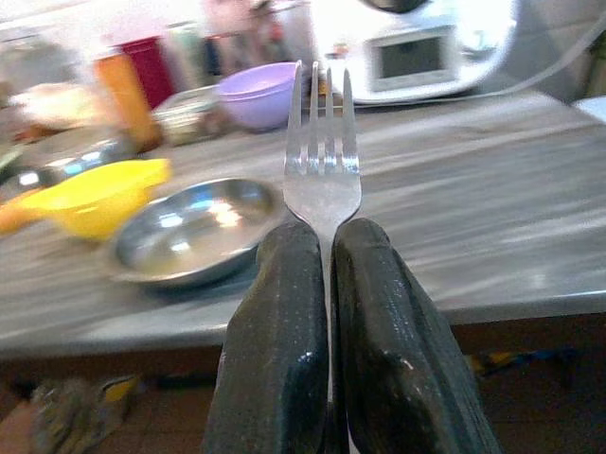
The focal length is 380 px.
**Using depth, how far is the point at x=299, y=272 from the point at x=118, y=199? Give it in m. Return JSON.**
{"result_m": 0.356}

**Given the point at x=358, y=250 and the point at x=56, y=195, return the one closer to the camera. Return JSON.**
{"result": "point at x=358, y=250"}

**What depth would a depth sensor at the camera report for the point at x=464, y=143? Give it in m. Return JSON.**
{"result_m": 0.450}

